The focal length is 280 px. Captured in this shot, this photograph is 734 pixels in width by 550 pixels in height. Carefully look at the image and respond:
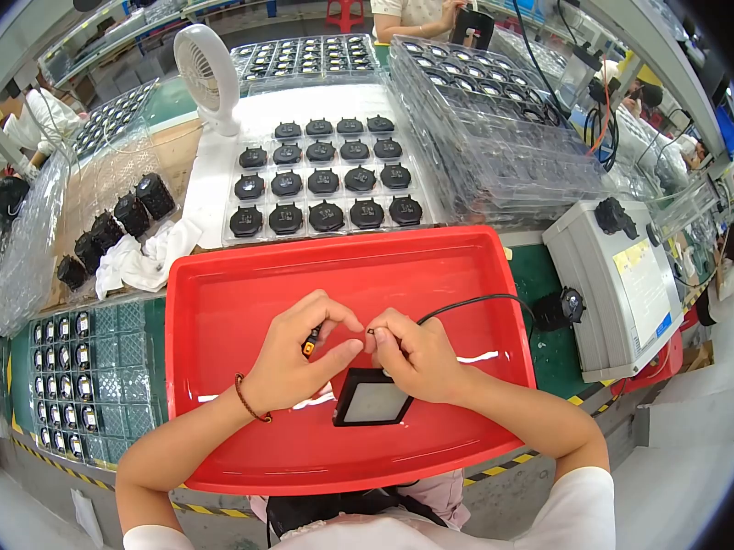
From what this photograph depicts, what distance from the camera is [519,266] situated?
1.429ft

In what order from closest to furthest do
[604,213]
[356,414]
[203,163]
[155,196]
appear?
1. [356,414]
2. [604,213]
3. [155,196]
4. [203,163]

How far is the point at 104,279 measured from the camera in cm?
30.3

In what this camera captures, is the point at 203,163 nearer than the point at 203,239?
No

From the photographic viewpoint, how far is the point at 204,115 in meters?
0.44

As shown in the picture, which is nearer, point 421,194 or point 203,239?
point 203,239

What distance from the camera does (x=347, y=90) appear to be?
0.52m

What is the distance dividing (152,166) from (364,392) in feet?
1.94

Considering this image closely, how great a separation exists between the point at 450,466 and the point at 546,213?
38.2 cm

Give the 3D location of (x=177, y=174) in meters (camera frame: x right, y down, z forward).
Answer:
(-0.363, -0.200, 0.432)

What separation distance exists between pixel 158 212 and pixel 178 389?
29.7cm

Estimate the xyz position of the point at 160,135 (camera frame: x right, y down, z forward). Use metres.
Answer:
(-0.465, -0.331, 0.460)

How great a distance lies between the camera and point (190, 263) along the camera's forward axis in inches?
12.16

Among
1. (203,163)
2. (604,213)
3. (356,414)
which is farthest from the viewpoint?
(203,163)

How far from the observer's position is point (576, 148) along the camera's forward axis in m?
0.39

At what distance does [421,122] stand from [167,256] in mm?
461

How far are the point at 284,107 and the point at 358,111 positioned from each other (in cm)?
15.0

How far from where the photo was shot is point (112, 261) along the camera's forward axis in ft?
1.05

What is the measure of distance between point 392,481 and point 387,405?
3.50 inches

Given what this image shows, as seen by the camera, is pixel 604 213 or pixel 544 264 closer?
pixel 604 213

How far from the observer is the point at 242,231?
36.1cm

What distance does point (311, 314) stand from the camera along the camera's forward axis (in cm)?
22.9

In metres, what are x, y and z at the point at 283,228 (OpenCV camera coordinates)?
(-0.115, -0.065, 0.375)
